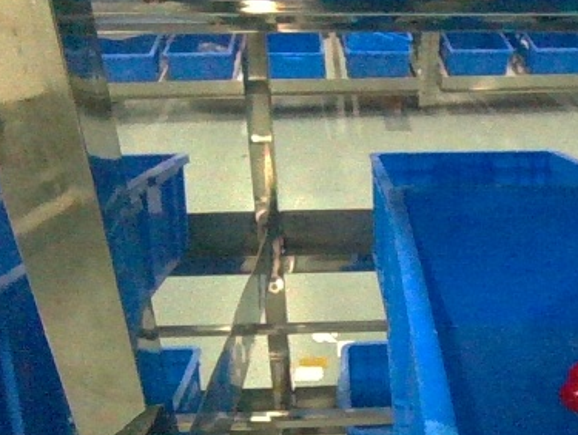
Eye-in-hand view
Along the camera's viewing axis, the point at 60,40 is 9 inches out.
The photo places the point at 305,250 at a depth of 43 inches.
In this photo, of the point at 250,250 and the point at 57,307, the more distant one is the point at 250,250.
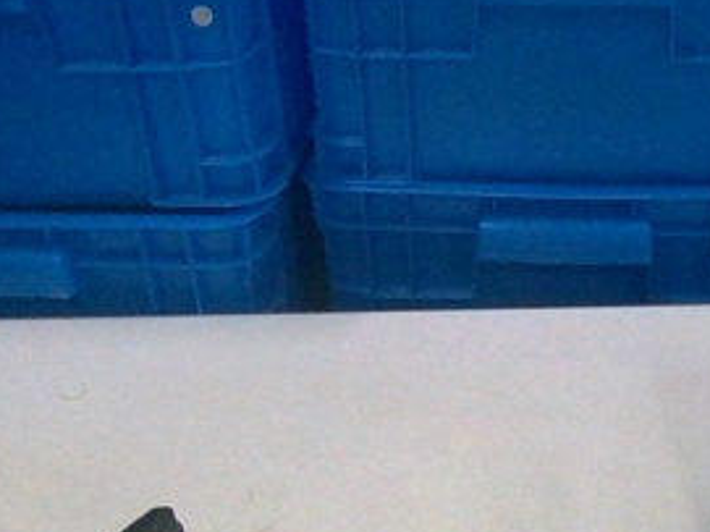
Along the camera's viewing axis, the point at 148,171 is 24 inches out.
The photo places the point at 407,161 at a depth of 25 inches.
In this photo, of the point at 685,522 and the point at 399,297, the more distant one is the point at 399,297.
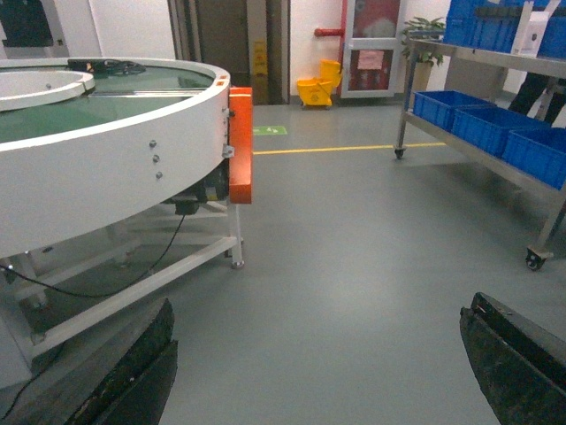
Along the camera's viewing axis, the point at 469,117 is 83 inches out.
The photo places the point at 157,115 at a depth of 37 inches.
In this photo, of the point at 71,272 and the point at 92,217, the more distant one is the point at 71,272.
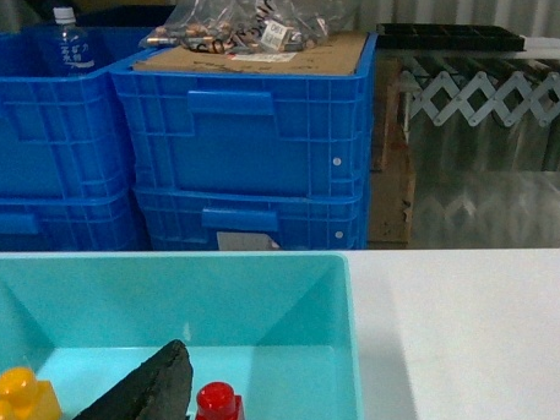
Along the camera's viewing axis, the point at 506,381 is 16 inches out.
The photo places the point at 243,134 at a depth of 25 inches.
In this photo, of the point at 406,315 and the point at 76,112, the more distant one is the point at 76,112.
